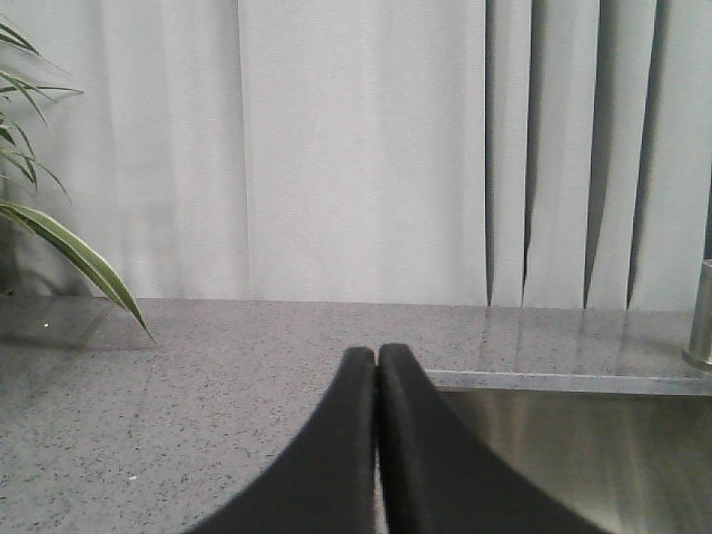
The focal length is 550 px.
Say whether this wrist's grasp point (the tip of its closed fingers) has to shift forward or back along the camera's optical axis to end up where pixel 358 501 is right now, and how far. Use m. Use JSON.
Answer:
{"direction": "back", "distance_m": 0.056}

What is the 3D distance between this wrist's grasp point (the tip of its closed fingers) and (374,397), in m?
0.027

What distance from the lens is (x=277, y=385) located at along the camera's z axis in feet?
1.474

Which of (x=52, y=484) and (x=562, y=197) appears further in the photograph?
(x=562, y=197)

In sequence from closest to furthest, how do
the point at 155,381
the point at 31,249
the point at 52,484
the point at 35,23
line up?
the point at 52,484, the point at 155,381, the point at 35,23, the point at 31,249

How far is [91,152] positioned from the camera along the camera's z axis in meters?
0.601

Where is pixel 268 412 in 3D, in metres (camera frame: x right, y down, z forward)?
(-0.055, 0.124, 0.408)

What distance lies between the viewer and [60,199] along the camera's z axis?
614 millimetres

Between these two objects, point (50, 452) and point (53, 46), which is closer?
point (50, 452)

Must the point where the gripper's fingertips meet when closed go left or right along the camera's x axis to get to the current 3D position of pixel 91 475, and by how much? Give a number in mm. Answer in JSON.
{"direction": "left", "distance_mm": 151}

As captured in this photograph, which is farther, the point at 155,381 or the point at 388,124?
the point at 388,124

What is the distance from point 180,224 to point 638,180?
50.1cm

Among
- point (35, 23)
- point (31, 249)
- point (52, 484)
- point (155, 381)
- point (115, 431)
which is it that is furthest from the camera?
point (31, 249)

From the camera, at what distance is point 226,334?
549 mm

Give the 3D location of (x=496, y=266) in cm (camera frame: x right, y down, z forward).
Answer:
(17.2, 2.5, 62.2)

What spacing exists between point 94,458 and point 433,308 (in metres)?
0.381

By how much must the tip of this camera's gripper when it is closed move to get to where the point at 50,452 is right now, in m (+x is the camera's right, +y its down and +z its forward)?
(-0.188, 0.103, 0.235)

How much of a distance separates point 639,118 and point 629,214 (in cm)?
10.1

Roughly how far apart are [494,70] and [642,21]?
15.0 cm

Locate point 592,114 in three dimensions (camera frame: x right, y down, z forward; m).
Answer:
(0.261, -0.137, 0.584)

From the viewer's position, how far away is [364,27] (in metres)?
0.578

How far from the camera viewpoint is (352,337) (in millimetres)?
543

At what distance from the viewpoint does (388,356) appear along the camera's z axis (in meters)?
0.109

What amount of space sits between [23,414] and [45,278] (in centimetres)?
28.6

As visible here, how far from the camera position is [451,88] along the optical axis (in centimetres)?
58.8

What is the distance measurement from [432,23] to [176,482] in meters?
0.483

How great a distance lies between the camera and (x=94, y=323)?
0.575m
